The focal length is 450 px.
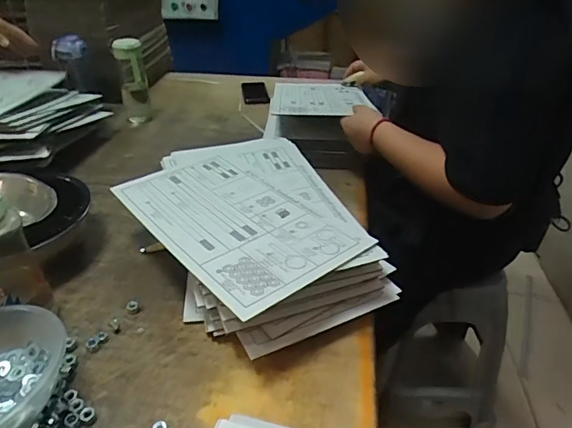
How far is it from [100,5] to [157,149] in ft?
1.422

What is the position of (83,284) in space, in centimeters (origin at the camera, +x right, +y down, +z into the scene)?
(-30.9, 10.8, 69.1)

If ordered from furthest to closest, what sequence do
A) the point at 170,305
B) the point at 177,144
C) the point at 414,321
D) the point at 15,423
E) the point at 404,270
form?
the point at 177,144 → the point at 414,321 → the point at 404,270 → the point at 170,305 → the point at 15,423

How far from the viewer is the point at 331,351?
22.83 inches

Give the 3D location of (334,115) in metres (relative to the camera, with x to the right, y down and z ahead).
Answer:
(0.099, -0.203, 0.930)

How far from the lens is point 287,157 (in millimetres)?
841

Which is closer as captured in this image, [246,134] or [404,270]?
[404,270]

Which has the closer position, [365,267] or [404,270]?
[365,267]

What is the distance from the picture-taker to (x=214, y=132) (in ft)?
3.909

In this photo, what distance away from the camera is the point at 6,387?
0.502 m

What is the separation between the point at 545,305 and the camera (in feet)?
5.346

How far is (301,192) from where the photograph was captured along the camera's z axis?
735 millimetres

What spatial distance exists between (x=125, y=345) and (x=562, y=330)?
60.95 inches

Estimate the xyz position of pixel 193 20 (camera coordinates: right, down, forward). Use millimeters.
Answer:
(-495, -1035, 2407)

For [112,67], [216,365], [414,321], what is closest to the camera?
[216,365]

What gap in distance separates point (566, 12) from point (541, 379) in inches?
46.87

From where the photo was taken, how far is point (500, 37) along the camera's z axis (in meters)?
0.615

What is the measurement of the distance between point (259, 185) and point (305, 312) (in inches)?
9.66

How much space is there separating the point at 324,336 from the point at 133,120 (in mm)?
890

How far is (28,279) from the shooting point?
60.6 cm

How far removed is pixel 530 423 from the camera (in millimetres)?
1325

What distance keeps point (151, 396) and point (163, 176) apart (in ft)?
1.229

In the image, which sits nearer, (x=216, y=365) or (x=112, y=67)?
(x=216, y=365)
